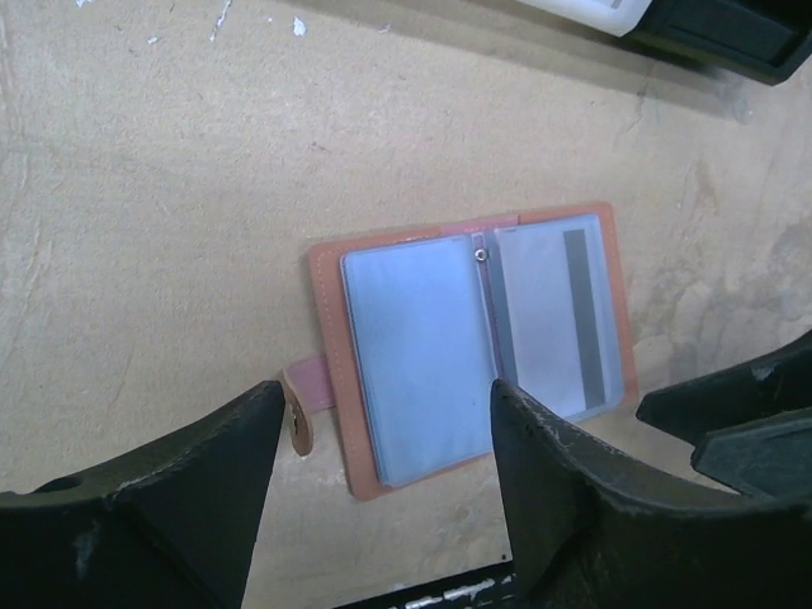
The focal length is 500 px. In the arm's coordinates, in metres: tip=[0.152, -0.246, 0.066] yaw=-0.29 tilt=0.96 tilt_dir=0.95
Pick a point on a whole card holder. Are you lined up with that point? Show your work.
Whole card holder: at (433, 311)
Where the gripper would land if it went straight down: (335, 378)
Error right in the picture ≈ 0.039 m
Error up in the picture ≈ 0.026 m
Picture right, in the arm's axes = (cos(yaw), sin(yaw)) = (cos(-0.29), sin(-0.29)) = (0.958, -0.286)
Picture up, in the arm's axes = (-sin(yaw), cos(yaw)) = (0.286, 0.958)
Move = error right · picture right + error up · picture up = 0.039 · (0.958, -0.286) + 0.026 · (0.286, 0.958) = (0.045, 0.014) m
Goal = tip + move = (0.152, -0.246) + (0.045, 0.014) = (0.197, -0.232) m
Length of the move = √(0.045² + 0.014²) = 0.047 m
Lined up (within 0.02 m)? 0.047 ≥ 0.02, so no
